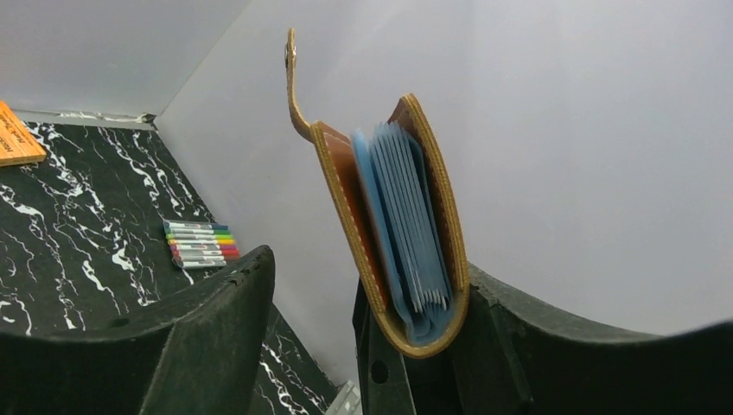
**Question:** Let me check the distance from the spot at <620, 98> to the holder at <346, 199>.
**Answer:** Taking depth into account, the spot at <620, 98> and the holder at <346, 199> are 60.1 centimetres apart.

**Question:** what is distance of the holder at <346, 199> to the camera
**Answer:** The holder at <346, 199> has a depth from the camera of 10.4 centimetres.

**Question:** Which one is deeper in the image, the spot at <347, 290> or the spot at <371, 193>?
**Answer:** Looking at the spot at <371, 193> and the spot at <347, 290>, the one further back is the spot at <347, 290>.

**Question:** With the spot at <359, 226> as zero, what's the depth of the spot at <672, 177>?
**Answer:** Along the depth axis, the spot at <672, 177> lies beyond the spot at <359, 226> by 42.0 centimetres.

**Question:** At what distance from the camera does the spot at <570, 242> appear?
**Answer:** The spot at <570, 242> has a depth from the camera of 58.8 centimetres.

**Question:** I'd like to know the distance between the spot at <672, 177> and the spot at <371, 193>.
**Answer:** Taking depth into account, the spot at <672, 177> and the spot at <371, 193> are 61.3 centimetres apart.

